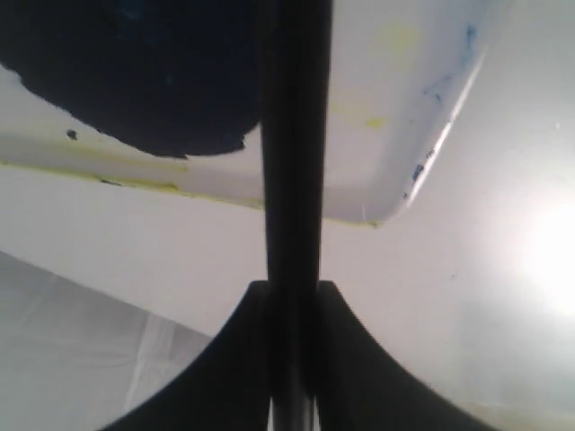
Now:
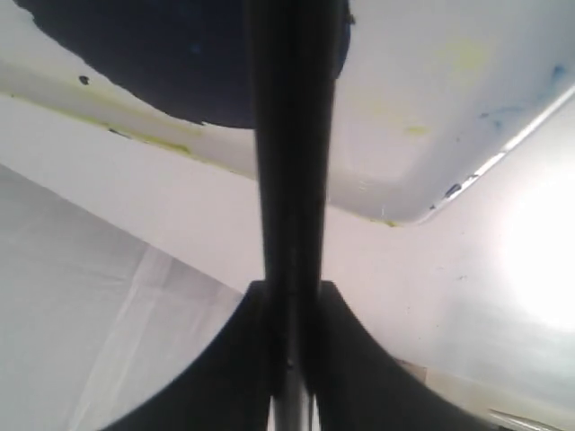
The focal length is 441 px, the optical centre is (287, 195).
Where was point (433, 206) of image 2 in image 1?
[406, 194]
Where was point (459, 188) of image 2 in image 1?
[422, 168]
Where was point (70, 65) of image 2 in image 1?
[58, 122]
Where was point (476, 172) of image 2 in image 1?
[433, 149]
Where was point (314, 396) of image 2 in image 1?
moved
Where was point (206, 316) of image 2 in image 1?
hidden
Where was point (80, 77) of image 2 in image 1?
[68, 133]
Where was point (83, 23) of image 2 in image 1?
[67, 77]
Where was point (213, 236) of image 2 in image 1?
[212, 287]
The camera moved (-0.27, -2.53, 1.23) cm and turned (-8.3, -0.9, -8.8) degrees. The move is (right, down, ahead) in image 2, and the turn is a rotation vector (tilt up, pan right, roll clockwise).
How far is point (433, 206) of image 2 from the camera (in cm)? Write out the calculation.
Match in image 1: (406, 194)
Lens distortion: small
With the camera's turn undone = (406, 194) rotated by (8.3, 0.9, 8.8) degrees = (418, 149)
Shift in y = 149 - 206 = -57 px
Pixels from centre = 149 - 195 = -46 px
Depth = (focal length × move down - pixels from centre × move ahead) / shift = (441 × (-2.53) - (-46) × 1.23) / (-57) = (-1115.73 - (-56.58)) / (-57) = -1059.15 / (-57) = 18.6 cm
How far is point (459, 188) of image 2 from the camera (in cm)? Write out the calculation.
Match in image 1: (422, 168)
Lens distortion: small
With the camera's turn undone = (422, 168) rotated by (8.3, 0.9, 8.8) degrees = (439, 125)
Shift in y = 125 - 188 = -63 px
Pixels from centre = 125 - 195 = -70 px
Depth = (focal length × move down - pixels from centre × move ahead) / shift = (441 × (-2.53) - (-70) × 1.23) / (-63) = (-1115.73 - (-86.1)) / (-63) = -1029.63 / (-63) = 16.3 cm
